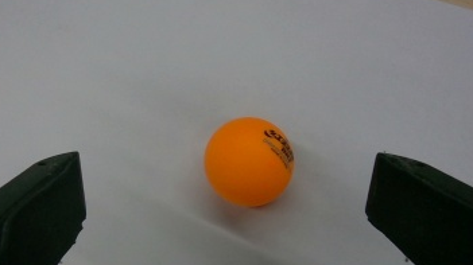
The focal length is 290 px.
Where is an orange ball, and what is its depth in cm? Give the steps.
Pixel: (249, 156)
Edges: (249, 117), (249, 206)
Apparent size = 206 - 117 = 89 px
True size ≈ 3.8 cm
Depth = focal length × true size / apparent size = 290 × 3.8 / 89 = 12.4 cm
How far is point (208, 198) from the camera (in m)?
0.146
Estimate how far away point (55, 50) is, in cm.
19.5
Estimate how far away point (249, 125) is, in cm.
12.4
